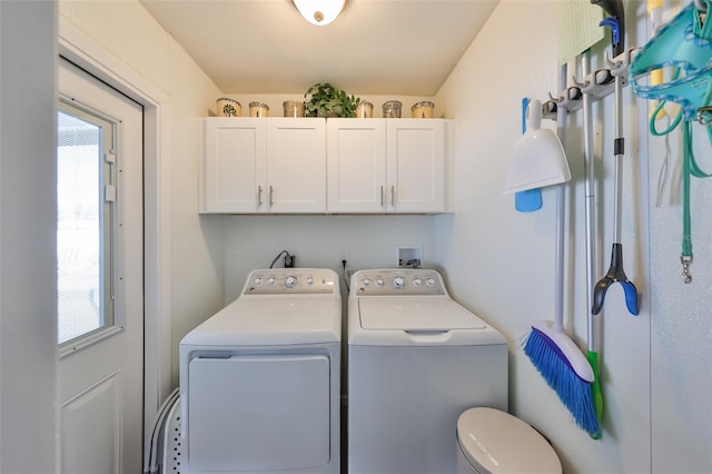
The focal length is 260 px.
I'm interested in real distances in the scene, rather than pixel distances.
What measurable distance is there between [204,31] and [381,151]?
1.19 meters

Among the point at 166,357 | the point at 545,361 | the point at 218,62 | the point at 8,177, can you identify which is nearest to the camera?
the point at 8,177

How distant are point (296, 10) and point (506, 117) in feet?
3.77

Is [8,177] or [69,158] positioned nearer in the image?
[8,177]

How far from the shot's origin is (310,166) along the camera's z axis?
1730mm

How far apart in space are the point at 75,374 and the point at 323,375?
99 cm

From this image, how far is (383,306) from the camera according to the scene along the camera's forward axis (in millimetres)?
1499

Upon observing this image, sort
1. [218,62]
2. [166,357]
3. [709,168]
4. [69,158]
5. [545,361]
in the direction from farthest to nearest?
[218,62] > [166,357] > [69,158] > [545,361] > [709,168]

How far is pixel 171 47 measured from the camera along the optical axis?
146 centimetres

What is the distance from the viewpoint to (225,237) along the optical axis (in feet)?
6.81

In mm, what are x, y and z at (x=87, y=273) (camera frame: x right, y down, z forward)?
(-1132, 152, 1088)

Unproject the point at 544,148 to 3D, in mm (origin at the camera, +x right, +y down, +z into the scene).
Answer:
(590, -277, 808)

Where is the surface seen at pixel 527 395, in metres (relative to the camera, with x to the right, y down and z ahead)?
(0.70, 0.64, 1.05)

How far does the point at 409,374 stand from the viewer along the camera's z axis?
3.62 feet

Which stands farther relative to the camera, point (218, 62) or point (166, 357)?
point (218, 62)

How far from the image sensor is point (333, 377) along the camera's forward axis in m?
1.13

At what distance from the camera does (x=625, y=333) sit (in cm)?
67

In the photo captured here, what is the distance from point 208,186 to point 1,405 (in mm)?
1656

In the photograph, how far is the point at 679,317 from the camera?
0.56 meters

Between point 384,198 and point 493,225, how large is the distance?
0.71 meters

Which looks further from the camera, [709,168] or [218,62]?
[218,62]

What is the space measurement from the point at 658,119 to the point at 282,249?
2001 mm

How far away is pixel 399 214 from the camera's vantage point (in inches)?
75.2
